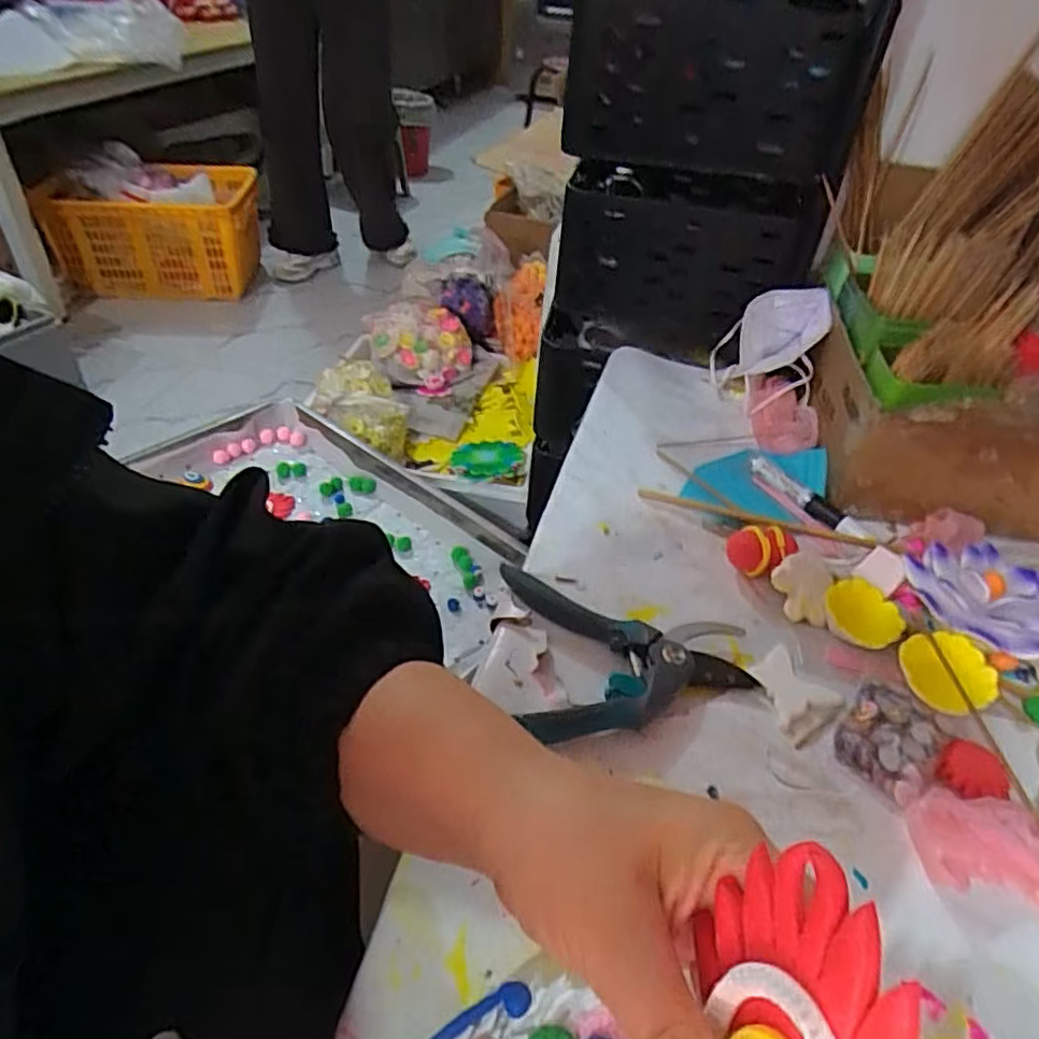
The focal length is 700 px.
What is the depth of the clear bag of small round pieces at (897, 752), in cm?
43.5
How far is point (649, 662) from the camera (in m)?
0.457
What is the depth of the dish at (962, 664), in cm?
45.4
